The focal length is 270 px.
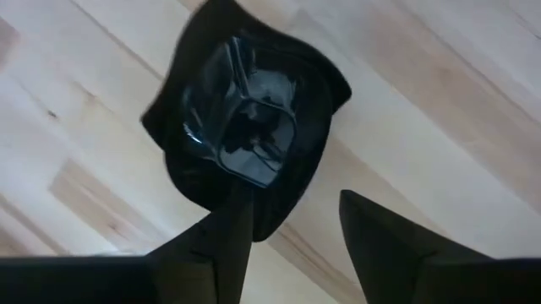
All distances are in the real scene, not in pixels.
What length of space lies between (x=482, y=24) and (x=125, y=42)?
8.42 inches

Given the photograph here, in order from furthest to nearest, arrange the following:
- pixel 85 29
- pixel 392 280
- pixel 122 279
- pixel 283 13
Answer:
pixel 85 29 → pixel 283 13 → pixel 392 280 → pixel 122 279

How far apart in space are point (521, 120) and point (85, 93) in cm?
27.7

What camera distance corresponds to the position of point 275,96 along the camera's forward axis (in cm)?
13.6

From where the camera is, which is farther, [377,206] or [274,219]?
[274,219]

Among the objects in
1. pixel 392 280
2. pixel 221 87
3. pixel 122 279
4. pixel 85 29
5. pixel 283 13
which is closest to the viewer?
pixel 122 279

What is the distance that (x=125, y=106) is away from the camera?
0.626 ft

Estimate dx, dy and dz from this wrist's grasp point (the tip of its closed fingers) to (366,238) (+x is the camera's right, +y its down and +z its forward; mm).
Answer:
(18, 7, -27)

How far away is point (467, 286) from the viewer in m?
0.046

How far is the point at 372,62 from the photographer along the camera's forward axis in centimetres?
15.9

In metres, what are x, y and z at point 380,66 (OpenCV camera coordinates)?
(0.064, -0.051, 0.159)

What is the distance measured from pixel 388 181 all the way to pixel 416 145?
0.028 meters

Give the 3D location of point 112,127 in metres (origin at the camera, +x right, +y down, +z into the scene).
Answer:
(-0.114, -0.018, 0.196)

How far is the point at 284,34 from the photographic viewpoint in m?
0.160

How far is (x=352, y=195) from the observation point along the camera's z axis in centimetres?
9.9

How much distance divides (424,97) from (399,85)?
0.016 m

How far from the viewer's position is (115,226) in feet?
0.701

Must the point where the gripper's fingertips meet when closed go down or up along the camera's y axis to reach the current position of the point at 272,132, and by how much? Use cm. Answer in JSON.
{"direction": "up", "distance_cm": 2.9}

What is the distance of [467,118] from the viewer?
0.516 feet

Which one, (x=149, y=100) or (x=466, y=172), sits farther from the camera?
(x=149, y=100)

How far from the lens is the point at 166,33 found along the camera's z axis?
0.574ft

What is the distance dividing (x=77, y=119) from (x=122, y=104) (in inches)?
1.57

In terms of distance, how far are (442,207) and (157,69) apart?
0.203 metres

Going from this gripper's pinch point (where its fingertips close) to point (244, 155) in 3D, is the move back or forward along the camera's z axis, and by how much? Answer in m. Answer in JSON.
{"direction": "forward", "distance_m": 0.033}

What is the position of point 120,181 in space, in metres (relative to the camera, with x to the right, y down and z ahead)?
(-0.113, 0.021, 0.204)

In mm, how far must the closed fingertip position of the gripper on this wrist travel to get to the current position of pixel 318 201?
77

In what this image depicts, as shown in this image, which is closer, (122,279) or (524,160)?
(122,279)
